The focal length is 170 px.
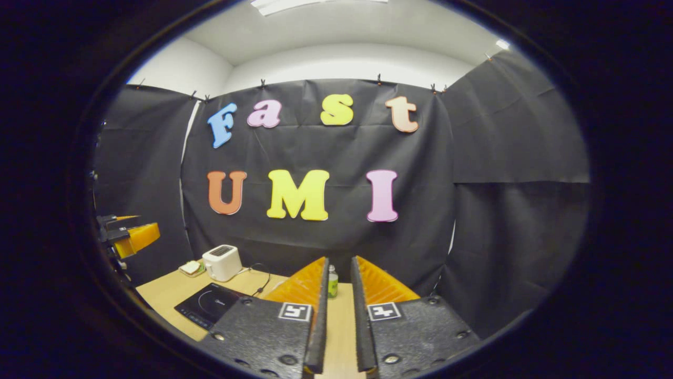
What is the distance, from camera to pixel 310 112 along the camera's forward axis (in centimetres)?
92.5

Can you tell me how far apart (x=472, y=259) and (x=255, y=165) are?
136.0 centimetres

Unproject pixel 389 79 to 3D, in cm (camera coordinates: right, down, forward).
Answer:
(36.1, -90.7, 89.0)

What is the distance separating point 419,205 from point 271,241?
2.883 feet

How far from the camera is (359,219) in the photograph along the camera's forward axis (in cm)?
89.4

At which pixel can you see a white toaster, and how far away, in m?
(222, 262), 0.625 m

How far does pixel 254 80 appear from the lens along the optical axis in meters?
0.948

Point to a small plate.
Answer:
(191, 268)

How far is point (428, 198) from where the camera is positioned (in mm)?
853

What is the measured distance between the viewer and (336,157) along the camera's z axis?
0.918 metres

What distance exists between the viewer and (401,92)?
2.831 feet

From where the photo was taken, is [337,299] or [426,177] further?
[426,177]

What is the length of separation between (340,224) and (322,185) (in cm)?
26.5

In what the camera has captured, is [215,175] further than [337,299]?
Yes

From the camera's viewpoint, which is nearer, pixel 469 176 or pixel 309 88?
pixel 469 176

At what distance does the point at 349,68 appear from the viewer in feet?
3.023

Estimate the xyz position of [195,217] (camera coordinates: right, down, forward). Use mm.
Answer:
(-1036, 195, 895)

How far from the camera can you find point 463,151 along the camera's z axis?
0.733 metres

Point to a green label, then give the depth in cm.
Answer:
[334, 283], 61.6 cm

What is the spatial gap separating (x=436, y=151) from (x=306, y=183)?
30.82 inches
